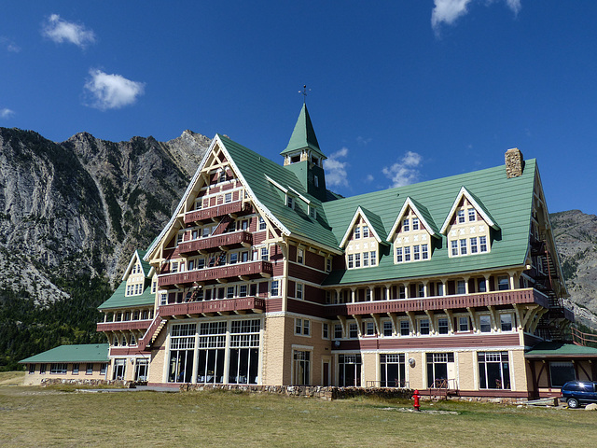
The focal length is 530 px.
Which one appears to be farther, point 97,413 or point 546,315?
point 546,315

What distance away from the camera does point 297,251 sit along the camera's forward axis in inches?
1850

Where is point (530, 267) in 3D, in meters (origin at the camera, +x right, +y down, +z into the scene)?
(17.16, 3.21, 39.12)

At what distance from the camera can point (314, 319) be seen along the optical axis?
47344 millimetres

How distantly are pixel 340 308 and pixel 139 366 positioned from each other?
26693mm

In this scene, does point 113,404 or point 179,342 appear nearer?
point 113,404

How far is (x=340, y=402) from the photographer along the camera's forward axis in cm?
3170

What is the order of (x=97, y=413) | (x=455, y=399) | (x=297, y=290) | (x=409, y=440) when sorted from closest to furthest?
(x=409, y=440), (x=97, y=413), (x=455, y=399), (x=297, y=290)

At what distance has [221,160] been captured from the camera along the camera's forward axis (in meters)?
53.2

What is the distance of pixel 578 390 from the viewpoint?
33.2m

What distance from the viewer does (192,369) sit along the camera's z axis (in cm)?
4825

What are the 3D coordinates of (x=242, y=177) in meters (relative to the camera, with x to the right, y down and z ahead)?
(-5.19, -4.31, 49.38)

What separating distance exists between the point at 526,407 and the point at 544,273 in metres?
18.7

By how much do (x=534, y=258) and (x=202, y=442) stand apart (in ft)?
129

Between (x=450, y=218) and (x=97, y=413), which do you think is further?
(x=450, y=218)

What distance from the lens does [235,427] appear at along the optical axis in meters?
18.6

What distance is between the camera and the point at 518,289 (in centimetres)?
3841

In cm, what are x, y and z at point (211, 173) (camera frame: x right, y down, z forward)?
(-878, -512, 5322)

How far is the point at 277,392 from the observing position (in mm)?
36750

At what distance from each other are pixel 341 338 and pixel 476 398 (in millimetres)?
13455

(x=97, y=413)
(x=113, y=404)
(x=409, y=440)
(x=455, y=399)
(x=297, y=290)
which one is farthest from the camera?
(x=297, y=290)

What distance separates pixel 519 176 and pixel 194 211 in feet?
99.4

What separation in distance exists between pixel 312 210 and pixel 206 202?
10767 millimetres
